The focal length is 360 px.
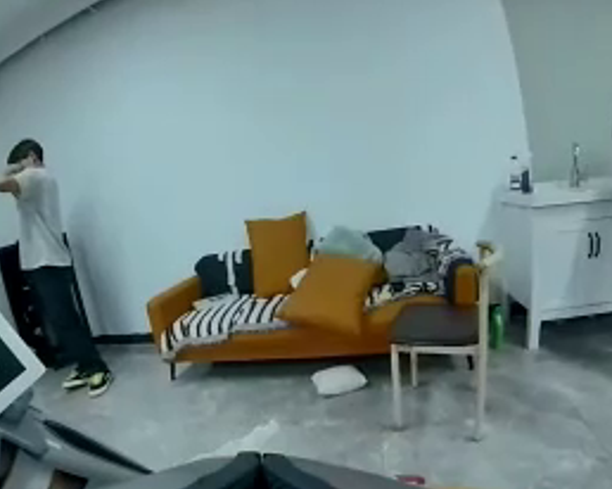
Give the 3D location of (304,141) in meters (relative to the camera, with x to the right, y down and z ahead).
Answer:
(-0.001, -0.637, 2.184)

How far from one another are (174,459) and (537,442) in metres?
1.412

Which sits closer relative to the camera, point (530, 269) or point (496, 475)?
point (496, 475)

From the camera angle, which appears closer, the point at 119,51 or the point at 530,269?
the point at 530,269

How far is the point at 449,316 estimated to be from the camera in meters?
1.342

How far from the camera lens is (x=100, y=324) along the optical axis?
2644mm

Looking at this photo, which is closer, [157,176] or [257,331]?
[257,331]

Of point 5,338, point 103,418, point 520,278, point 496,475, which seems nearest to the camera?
point 5,338

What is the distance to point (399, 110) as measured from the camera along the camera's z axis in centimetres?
207.4

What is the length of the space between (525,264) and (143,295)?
8.306 ft

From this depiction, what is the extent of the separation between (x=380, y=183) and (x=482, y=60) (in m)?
0.969

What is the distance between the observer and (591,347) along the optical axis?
1.585 meters

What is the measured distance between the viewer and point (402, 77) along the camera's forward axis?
2.042m

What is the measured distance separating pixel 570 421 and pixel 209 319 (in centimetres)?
173.5

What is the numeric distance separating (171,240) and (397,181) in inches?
61.52

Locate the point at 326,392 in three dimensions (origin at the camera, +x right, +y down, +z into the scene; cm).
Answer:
(10.6, 70.0, 160.6)

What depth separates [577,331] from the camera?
70.09 inches

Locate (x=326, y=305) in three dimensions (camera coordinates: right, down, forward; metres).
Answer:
(0.094, 0.275, 1.612)

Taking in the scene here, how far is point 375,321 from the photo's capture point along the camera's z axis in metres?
1.605

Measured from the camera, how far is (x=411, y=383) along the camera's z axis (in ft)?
5.300

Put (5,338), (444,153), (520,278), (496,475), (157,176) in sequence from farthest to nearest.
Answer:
(157,176), (444,153), (520,278), (496,475), (5,338)

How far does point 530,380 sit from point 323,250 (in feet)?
4.108

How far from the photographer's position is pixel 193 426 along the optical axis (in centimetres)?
148.8
